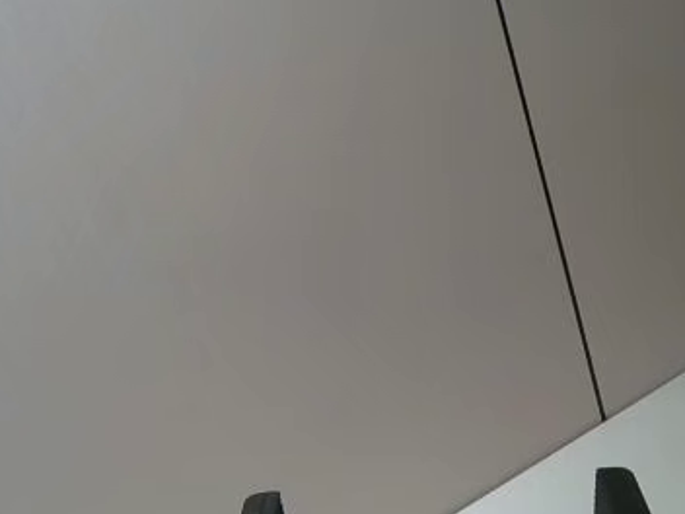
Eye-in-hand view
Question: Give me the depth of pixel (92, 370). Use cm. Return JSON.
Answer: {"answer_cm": 47.2}

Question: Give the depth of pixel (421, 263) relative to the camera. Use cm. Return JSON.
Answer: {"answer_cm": 55.1}

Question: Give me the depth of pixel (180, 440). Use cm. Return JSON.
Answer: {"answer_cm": 49.8}

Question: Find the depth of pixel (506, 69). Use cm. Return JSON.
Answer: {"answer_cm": 55.5}

